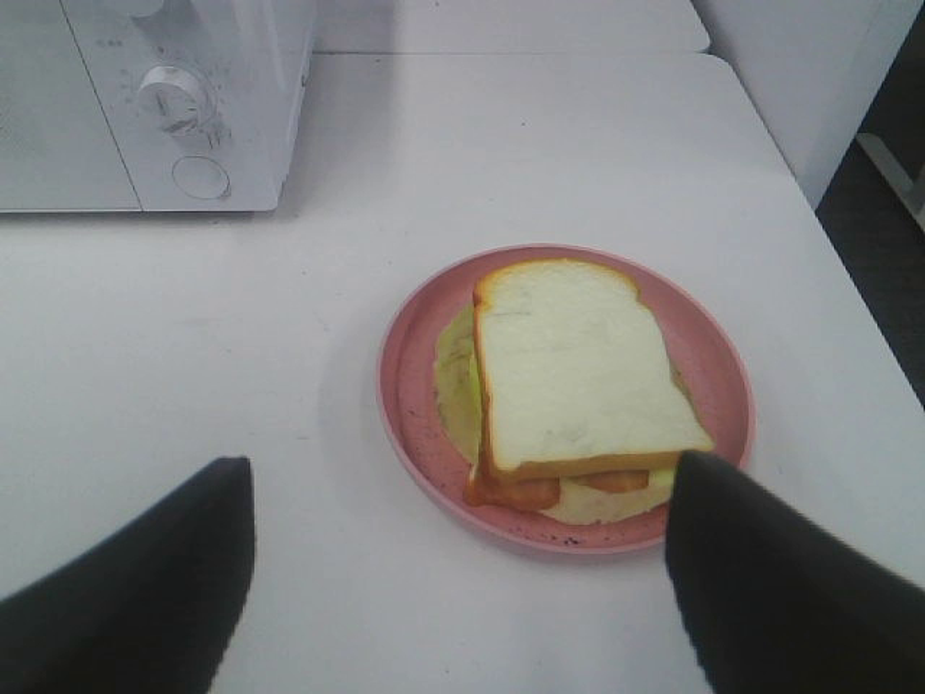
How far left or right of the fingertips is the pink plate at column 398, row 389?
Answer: Left by 3.1 cm
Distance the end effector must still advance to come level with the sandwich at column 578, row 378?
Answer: Roughly 23.8 cm
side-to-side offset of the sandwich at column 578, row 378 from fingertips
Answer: Right by 6.6 cm
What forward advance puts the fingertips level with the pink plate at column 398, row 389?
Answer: Roughly 27.3 cm
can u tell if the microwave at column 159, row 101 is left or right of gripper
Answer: Left
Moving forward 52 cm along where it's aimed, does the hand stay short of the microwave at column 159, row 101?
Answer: Nope
